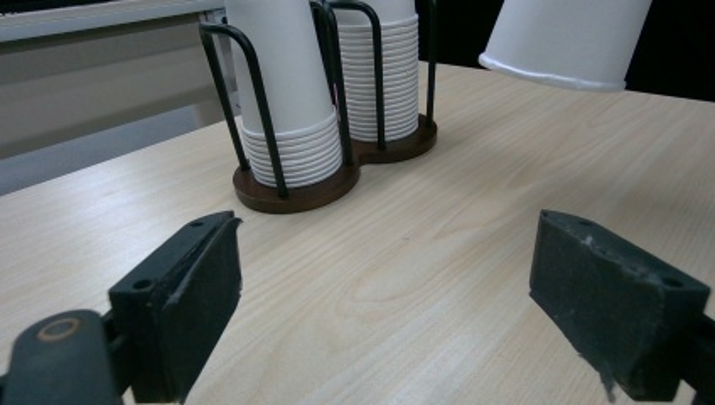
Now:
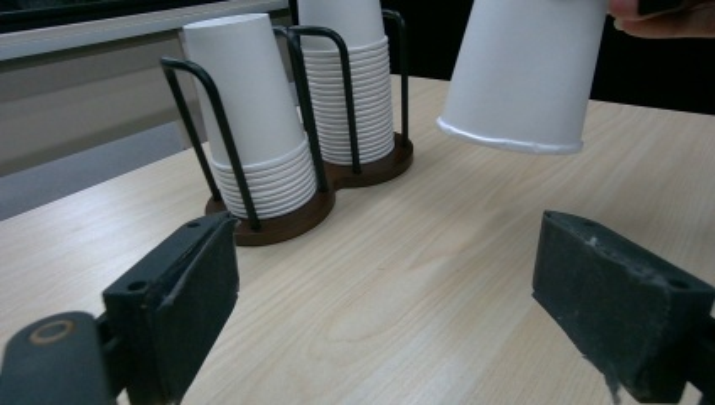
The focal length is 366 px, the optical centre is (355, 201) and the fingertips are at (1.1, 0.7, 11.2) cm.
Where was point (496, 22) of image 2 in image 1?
out of view
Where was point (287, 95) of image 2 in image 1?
[321, 67]
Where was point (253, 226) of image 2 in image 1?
[281, 194]
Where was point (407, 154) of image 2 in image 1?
[431, 134]
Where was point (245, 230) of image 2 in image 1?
[273, 197]
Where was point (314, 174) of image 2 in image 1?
[340, 147]
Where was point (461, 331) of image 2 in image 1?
[485, 296]
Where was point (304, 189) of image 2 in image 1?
[331, 161]
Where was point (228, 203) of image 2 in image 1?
[256, 171]
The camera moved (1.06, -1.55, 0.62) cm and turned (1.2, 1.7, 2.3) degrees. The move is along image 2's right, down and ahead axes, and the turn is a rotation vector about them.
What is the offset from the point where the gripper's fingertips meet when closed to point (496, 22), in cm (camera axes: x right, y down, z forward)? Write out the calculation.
In image 1: out of view, so can't triangulate
Depth by eye ~ 16.2 cm
Right of the camera = (x - centre x) * depth / focal length = (496 - 355) * 16.2 / 366 = 6.2 cm
Down from the camera = (y - centre y) * depth / focal length = (22 - 201) * 16.2 / 366 = -7.9 cm
From the fingertips = (right, down, depth) - fingertips = (6.2, -7.9, 16.2) - (1.1, 0.7, 11.2) = (5.1, -8.6, 5.0) cm
Between the fingers? no
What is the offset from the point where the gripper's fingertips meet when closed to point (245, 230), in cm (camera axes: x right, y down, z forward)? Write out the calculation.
In image 1: (273, 197)
Lens distortion: small
Corrected for the turn = (273, 197) rotated by (-1.2, -1.7, -2.3) degrees = (262, 208)
Parallax in y = 208 - 230 = -22 px
Pixels from centre = 208 - 201 = 7 px
Depth = (focal length * move down - pixels from centre * move ahead) / parallax = (366 * (-1.55) - 7 * 0.62) / (-22) = (-567.3 - 4.34) / (-22) = -571.64 / (-22) = 26.0 cm
Right of the camera = (x - centre x) * depth / focal length = (245 - 355) * 26.0 / 366 = -7.8 cm
Down from the camera = (y - centre y) * depth / focal length = (230 - 201) * 26.0 / 366 = 2.1 cm
From the fingertips = (right, down, depth) - fingertips = (-7.8, 2.1, 26.0) - (1.1, 0.7, 11.2) = (-8.9, 1.4, 14.8) cm
Between the fingers? no
